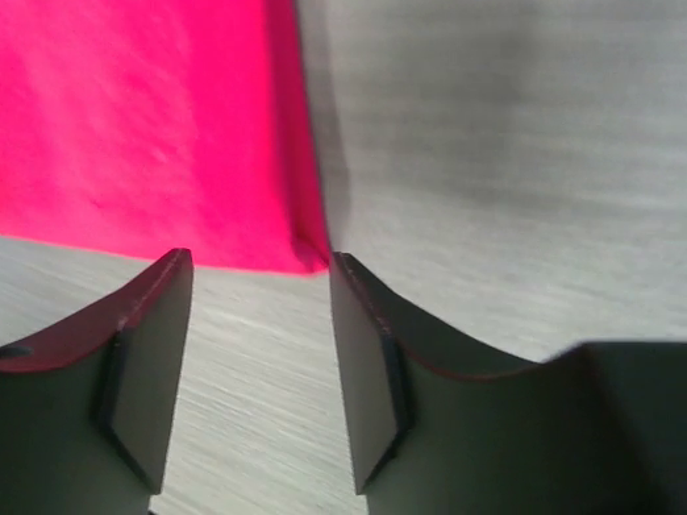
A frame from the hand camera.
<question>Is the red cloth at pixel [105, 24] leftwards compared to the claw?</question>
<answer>Yep.</answer>
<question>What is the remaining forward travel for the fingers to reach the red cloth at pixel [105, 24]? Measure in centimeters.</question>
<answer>Approx. 8.9 centimeters.</answer>
